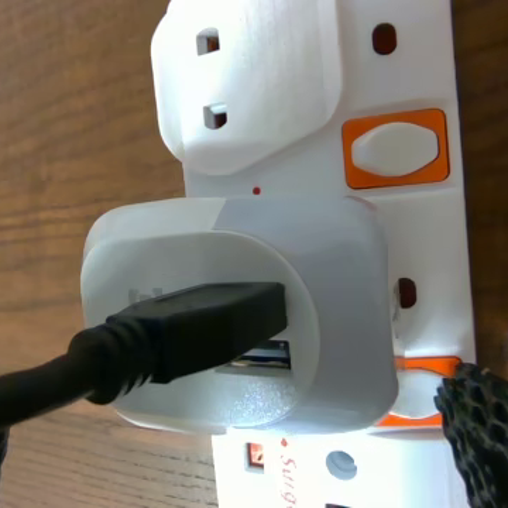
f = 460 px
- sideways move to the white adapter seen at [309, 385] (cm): 1.8 right
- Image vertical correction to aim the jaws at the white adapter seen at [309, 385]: up
